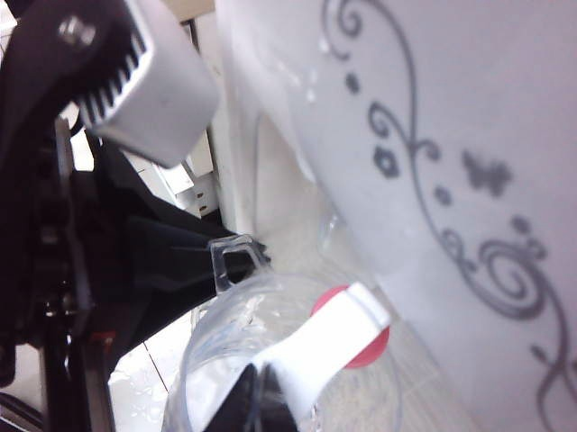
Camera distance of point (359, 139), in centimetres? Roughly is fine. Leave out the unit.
8
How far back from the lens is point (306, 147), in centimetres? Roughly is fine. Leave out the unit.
10
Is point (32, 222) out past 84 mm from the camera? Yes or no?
Yes
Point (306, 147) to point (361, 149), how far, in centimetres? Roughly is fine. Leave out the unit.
2
